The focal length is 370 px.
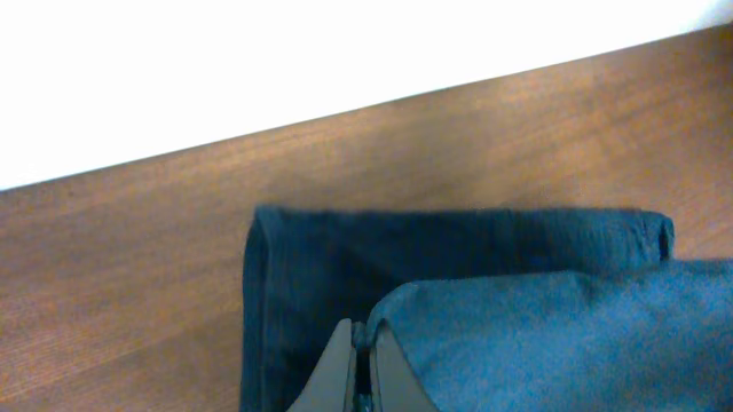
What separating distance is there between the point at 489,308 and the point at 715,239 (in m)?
0.37

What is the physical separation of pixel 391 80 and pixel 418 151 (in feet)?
0.26

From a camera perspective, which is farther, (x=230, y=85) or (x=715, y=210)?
(x=715, y=210)

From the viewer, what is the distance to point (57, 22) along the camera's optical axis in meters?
0.19

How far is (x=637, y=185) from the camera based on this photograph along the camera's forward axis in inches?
18.37

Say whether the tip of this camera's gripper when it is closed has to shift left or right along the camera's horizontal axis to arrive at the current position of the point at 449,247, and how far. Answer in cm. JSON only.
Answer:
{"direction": "right", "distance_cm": 7.9}

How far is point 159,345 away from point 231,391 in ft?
0.21

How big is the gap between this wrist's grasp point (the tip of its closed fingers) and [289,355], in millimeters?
217

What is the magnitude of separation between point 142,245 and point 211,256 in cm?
5.3

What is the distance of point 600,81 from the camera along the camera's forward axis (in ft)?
1.69

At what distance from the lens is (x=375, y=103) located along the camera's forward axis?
15.73 inches

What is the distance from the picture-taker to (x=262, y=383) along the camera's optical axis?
0.920ft

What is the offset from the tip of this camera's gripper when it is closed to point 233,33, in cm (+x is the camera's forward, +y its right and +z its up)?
(14.7, -8.7, 14.7)

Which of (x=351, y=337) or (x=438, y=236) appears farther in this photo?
(x=438, y=236)

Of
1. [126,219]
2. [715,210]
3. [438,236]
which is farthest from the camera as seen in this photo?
[715,210]

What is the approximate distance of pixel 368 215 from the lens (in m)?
0.35

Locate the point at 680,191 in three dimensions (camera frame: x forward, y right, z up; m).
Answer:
(0.485, 0.413, 0.020)

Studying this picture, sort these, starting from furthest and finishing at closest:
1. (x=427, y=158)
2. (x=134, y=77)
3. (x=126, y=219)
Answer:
(x=427, y=158)
(x=126, y=219)
(x=134, y=77)

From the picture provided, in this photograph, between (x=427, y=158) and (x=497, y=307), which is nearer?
(x=497, y=307)

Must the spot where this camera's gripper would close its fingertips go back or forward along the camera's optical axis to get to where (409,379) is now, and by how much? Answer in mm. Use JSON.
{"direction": "back", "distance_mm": 31}

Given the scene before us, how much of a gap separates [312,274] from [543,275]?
0.23 meters

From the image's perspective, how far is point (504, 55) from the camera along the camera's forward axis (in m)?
0.42

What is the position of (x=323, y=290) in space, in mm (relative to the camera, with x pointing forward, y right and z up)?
(310, -37, -69)

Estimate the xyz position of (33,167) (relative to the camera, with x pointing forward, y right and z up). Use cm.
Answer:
(27.6, -25.0, 2.9)

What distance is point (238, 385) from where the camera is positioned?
280mm

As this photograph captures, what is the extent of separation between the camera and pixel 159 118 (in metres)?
0.28

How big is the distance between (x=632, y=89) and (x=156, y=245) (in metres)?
0.63
